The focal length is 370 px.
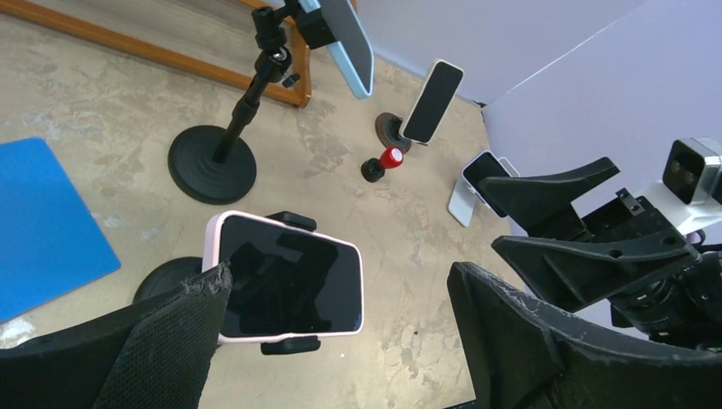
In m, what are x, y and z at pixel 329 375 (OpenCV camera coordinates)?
(-0.050, 0.224, 0.488)

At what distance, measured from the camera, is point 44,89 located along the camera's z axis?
0.398 metres

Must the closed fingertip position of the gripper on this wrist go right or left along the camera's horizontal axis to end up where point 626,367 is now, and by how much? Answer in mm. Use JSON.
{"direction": "right", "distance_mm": 47}

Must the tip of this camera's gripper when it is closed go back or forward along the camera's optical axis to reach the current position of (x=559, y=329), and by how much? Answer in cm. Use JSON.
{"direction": "back", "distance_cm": 6.7}

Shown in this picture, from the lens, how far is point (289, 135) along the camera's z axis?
0.587 meters

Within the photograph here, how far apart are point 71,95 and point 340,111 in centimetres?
39.4

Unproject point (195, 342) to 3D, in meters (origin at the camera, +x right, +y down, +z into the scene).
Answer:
(-0.053, 0.042, 0.113)

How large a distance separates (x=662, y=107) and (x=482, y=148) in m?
0.376

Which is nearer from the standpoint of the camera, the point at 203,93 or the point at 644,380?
the point at 644,380

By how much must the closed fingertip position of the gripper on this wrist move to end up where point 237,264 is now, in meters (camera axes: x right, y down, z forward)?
(-0.066, 0.007, 0.061)

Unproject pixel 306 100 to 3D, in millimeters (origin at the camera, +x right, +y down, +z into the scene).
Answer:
(-96, -172, 588)

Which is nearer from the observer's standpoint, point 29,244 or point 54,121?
point 29,244

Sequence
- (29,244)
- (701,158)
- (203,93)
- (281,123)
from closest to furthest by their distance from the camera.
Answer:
1. (701,158)
2. (29,244)
3. (203,93)
4. (281,123)

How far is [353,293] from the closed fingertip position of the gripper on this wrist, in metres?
0.163

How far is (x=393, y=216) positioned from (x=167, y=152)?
376 mm

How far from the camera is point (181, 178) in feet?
1.455

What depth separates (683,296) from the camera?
30.6 cm

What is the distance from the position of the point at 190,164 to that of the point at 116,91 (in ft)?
0.411

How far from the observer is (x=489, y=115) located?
108.0 centimetres

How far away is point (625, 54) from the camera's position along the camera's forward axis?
2.657 ft

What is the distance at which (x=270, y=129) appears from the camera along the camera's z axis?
1.858 feet

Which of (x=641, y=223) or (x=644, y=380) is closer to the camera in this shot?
(x=644, y=380)

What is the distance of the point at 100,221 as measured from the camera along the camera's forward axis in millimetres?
388

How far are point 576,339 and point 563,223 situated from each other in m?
0.305

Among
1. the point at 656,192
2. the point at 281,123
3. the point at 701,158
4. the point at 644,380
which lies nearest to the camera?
the point at 644,380

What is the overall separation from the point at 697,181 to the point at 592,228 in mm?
82

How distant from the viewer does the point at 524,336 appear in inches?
3.47
